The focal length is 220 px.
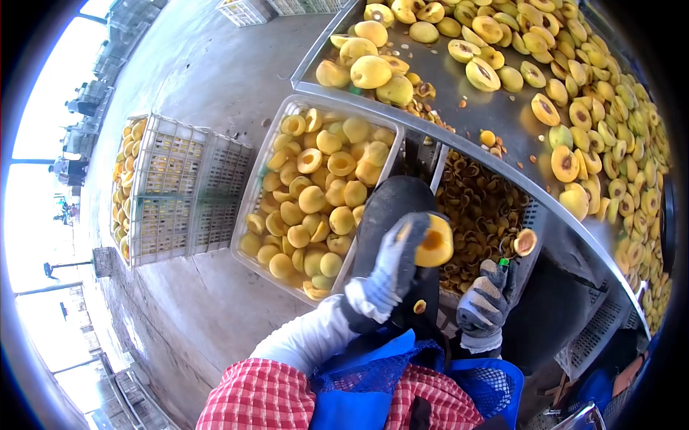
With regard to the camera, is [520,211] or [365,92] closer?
[365,92]

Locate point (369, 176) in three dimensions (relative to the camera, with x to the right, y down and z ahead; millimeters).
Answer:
(67, -113, 527)

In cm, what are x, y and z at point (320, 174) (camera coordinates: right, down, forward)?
(-5.9, -13.1, 58.8)

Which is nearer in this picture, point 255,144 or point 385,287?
point 385,287

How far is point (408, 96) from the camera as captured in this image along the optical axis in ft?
1.043

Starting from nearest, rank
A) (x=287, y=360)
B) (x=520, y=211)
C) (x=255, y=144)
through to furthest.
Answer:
(x=287, y=360), (x=520, y=211), (x=255, y=144)

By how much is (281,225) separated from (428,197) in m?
0.398

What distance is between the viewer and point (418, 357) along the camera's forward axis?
0.915ft

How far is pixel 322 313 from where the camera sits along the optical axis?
29.8 centimetres

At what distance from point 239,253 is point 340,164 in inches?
15.78

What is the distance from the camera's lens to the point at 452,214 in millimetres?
559

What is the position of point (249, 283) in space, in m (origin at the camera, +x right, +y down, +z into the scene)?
(-0.443, 0.292, 0.958)

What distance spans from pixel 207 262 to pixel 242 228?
598mm

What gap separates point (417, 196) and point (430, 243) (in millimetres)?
130

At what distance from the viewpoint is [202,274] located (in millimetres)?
1018

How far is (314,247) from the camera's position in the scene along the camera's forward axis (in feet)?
1.936

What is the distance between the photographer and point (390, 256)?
0.274 m

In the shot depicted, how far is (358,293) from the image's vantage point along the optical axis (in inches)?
11.24

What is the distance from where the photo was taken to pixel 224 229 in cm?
88.3

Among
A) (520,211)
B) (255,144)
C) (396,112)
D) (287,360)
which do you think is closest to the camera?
(287,360)

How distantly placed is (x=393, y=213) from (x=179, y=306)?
1537 millimetres

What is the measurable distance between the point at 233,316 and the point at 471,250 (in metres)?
1.140

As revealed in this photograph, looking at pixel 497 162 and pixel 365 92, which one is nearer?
pixel 497 162
